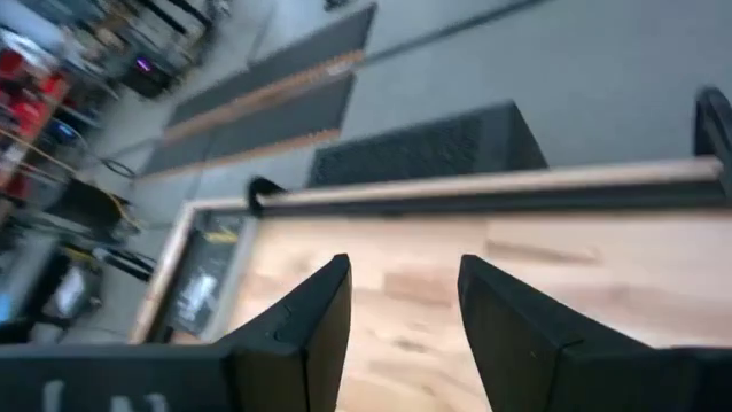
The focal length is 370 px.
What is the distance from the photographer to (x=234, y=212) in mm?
713

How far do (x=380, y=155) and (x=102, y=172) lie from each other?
3531 mm

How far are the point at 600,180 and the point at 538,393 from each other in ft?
1.113

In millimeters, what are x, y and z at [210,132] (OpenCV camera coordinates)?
(-1166, -551, 2775)

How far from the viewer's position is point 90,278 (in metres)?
2.456

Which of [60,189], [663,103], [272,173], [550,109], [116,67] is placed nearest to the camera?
[663,103]

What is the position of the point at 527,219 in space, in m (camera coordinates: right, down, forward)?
(0.167, 0.014, 0.380)

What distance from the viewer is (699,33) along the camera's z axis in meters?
1.122

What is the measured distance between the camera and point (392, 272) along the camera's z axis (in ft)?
1.483

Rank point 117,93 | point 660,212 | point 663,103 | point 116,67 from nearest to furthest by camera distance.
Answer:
point 660,212
point 663,103
point 116,67
point 117,93

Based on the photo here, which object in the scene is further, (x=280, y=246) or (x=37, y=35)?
(x=37, y=35)

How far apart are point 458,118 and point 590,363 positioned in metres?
0.878

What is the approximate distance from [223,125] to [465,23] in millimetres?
1824

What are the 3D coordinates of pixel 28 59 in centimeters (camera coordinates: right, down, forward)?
(-296.8, -129.0, 324.6)

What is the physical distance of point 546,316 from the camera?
68 millimetres

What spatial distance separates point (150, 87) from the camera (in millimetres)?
3540

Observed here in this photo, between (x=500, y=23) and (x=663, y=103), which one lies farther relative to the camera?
(x=500, y=23)

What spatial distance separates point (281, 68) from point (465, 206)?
2431 millimetres

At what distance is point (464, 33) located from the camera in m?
1.733

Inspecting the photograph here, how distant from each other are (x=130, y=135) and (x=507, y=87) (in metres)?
3.899

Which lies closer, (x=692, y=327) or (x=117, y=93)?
(x=692, y=327)

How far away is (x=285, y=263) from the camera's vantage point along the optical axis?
0.587m

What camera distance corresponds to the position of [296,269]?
22.15 inches
